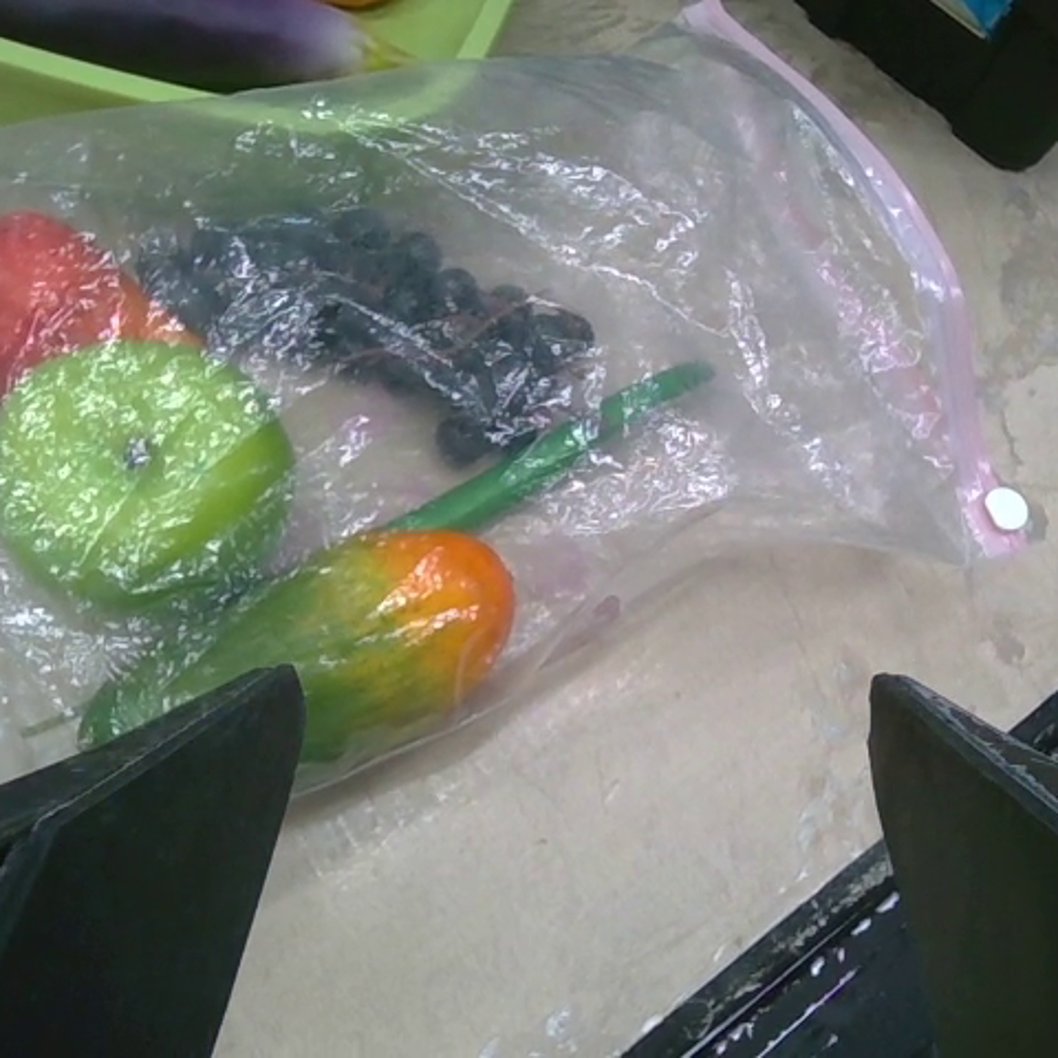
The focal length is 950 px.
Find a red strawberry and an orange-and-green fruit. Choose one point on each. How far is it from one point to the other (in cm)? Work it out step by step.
Red strawberry: at (42, 298), depth ≈ 25.5 cm
Orange-and-green fruit: at (386, 618), depth ≈ 25.3 cm
Difference across the image ≈ 12.8 cm
Depth difference = 25.5 - 25.3 = 0.2 cm
Total distance = √(difference across the image² + depth difference²) = √(12.8² + 0.2²) = 12.8 cm
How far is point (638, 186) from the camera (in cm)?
30.8
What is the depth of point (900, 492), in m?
0.312
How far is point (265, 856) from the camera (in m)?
0.132
